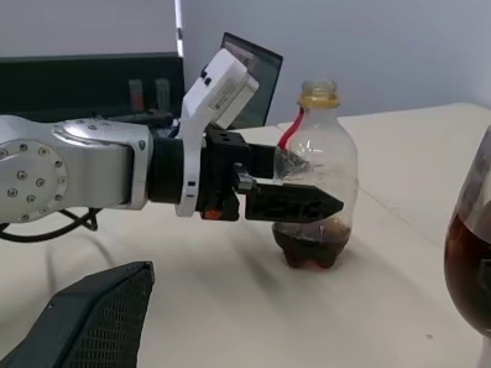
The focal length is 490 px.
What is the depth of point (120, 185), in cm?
31.9
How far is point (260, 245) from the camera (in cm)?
41.3
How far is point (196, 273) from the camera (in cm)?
37.4
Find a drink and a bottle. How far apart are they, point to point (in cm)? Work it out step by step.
Drink: pixel (317, 243), depth ≈ 37.7 cm
Bottle: pixel (317, 150), depth ≈ 36.1 cm
Gap across the image ≈ 6.9 cm
Depth gap = 37.7 − 36.1 = 1.6 cm
Distance = √(gap across the image² + depth gap²) = √(6.9² + 1.6²) = 7.1 cm
